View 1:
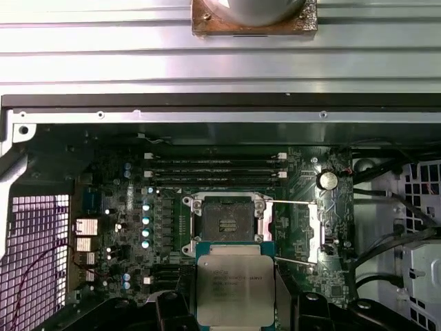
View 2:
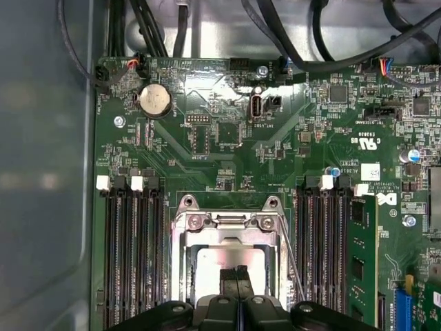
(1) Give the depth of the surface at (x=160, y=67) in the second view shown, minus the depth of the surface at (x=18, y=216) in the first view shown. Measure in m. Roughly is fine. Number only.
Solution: -0.03
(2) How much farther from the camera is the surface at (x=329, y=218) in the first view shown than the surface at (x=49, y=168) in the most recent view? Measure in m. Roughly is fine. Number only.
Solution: 0.17
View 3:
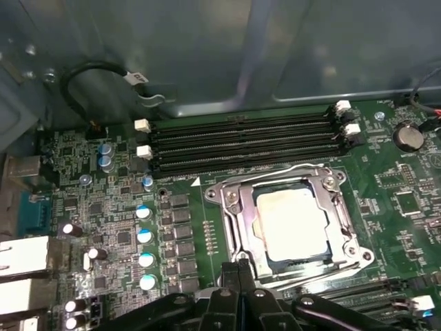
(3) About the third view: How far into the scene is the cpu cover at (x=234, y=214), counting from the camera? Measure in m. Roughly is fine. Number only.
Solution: 0.18
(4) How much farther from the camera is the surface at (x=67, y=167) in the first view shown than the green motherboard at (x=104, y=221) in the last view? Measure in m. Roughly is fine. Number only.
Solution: 0.07
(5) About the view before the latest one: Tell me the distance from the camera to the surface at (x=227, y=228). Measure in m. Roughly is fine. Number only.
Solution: 0.17
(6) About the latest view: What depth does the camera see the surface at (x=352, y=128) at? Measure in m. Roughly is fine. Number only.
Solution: 0.19
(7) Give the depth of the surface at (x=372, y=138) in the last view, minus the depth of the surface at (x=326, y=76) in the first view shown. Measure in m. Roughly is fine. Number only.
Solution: -0.13
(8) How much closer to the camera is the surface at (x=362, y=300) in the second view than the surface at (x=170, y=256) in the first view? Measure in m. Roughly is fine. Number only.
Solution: 0.15
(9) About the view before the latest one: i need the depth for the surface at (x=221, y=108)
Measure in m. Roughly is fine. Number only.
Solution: 0.18
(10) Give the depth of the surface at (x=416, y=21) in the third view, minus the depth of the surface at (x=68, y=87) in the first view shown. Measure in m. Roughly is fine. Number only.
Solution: -0.19
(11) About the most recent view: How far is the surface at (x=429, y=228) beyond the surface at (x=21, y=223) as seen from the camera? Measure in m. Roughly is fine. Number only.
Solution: 0.03
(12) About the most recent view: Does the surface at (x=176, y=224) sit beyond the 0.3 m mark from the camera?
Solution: No
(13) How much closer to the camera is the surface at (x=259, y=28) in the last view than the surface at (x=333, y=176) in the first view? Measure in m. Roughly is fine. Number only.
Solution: 0.16
